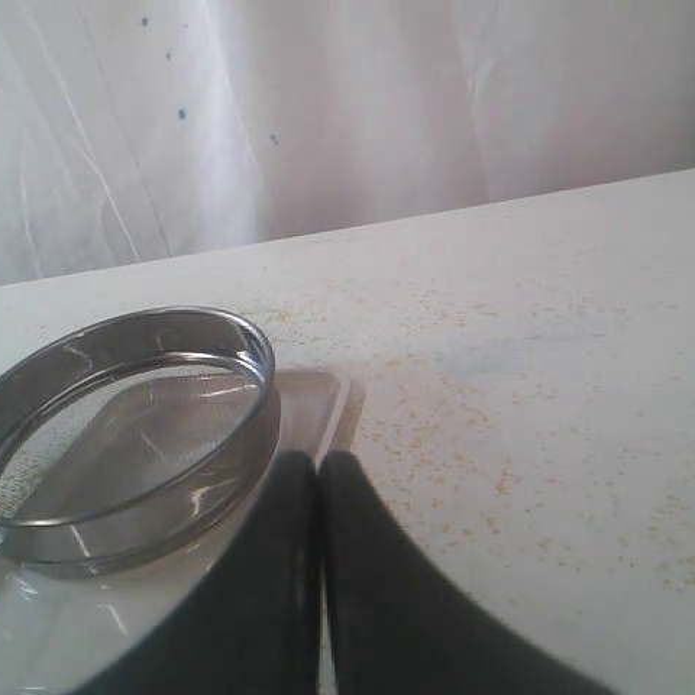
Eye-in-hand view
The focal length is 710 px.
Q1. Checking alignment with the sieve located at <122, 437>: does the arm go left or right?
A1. left

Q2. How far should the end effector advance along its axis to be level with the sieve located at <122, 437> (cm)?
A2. 34

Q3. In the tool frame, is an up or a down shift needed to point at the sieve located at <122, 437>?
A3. down

